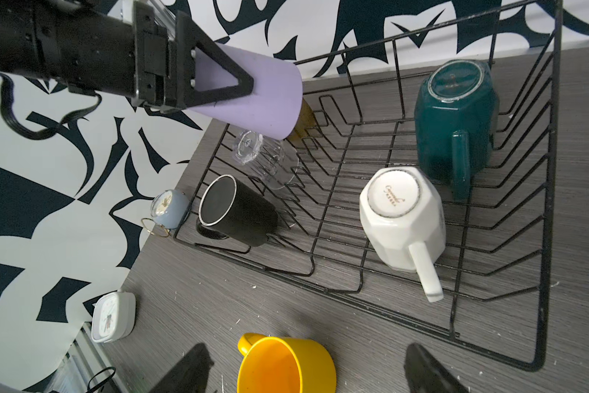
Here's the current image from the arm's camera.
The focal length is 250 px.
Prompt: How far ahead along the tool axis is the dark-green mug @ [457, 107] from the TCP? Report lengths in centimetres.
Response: 18.5

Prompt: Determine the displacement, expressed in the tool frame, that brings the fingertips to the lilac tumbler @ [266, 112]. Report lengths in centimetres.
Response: 4.3 left / 5.9 up / 23.5 forward

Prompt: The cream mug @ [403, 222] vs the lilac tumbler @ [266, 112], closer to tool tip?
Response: cream mug

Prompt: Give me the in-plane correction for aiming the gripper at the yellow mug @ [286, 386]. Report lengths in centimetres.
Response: 2.6 left / 24.4 down

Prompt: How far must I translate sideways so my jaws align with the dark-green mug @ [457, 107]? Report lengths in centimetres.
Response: 14.3 right

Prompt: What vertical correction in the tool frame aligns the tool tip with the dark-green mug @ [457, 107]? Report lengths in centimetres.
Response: 6.8 up

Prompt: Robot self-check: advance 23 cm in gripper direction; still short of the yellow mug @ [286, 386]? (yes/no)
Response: No

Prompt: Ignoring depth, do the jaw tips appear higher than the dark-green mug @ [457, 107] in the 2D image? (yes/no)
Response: No

